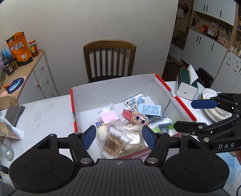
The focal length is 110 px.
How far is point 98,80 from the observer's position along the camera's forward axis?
1.060m

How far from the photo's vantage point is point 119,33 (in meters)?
0.876

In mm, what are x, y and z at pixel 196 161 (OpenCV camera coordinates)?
(47, 37, 49)

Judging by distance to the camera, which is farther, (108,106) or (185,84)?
(185,84)

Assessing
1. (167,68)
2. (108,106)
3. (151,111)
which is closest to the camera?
(151,111)

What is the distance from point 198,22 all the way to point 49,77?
2924 mm

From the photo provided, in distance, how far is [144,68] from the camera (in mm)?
1236

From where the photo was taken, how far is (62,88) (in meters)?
1.093

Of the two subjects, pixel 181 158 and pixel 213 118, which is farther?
pixel 213 118

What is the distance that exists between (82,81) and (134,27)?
73.5cm

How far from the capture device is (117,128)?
0.856ft

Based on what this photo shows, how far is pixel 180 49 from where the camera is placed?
7.172 feet

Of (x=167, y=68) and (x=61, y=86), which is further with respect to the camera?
(x=167, y=68)

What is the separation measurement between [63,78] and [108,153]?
1006 mm

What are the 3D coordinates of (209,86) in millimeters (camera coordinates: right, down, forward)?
(1731, -279, 1643)

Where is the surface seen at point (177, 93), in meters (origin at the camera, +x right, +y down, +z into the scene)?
(0.259, -0.031, 0.455)

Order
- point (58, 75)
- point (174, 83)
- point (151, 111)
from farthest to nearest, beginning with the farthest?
1. point (58, 75)
2. point (174, 83)
3. point (151, 111)

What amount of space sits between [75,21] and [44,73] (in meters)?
0.495

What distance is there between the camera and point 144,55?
43.61 inches

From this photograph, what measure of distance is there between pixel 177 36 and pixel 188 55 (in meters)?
0.606

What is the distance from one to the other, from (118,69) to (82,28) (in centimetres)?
52.7

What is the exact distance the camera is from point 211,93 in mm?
426

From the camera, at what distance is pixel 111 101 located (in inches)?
15.09
